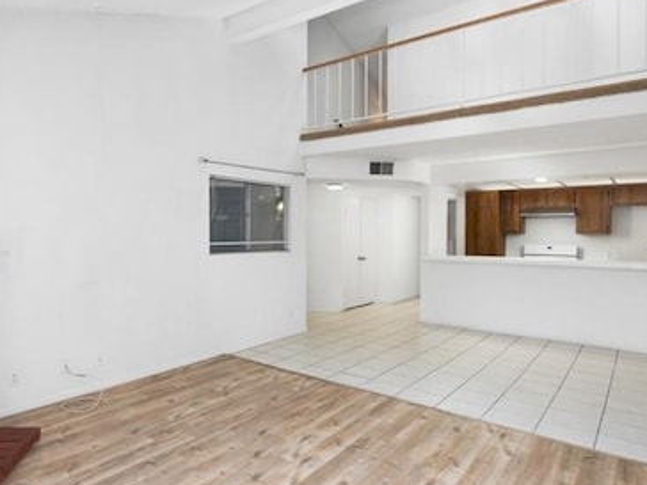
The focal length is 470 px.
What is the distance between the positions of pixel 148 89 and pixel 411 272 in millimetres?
7136

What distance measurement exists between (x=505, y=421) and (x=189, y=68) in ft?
13.4

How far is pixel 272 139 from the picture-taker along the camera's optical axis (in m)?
5.64

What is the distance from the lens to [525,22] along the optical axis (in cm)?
728

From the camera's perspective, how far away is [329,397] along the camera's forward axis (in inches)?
152

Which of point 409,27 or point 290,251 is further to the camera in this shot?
point 409,27

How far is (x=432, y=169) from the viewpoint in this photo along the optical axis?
7448mm

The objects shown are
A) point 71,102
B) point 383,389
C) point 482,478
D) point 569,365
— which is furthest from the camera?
point 569,365

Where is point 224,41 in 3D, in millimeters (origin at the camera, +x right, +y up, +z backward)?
(-1099, 2164, -4921)

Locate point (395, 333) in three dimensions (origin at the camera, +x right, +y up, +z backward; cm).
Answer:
(88, -121, -651)

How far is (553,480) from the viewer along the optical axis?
2795 millimetres

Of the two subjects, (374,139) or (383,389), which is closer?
(383,389)

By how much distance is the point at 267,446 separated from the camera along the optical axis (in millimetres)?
2903

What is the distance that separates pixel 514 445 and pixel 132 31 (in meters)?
4.31

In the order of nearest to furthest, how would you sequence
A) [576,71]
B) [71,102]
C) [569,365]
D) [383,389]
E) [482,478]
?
1. [482,478]
2. [71,102]
3. [383,389]
4. [569,365]
5. [576,71]

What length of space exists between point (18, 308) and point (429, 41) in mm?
7260

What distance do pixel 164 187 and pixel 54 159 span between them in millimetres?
1094

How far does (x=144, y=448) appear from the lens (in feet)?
9.00

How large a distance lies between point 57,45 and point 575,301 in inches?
245

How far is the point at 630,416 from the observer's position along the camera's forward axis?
3886 mm

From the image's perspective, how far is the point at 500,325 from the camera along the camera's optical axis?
6.73 metres

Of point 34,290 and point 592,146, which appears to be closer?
point 34,290

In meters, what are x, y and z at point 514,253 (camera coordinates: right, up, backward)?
(3.47, -0.21, -9.66)
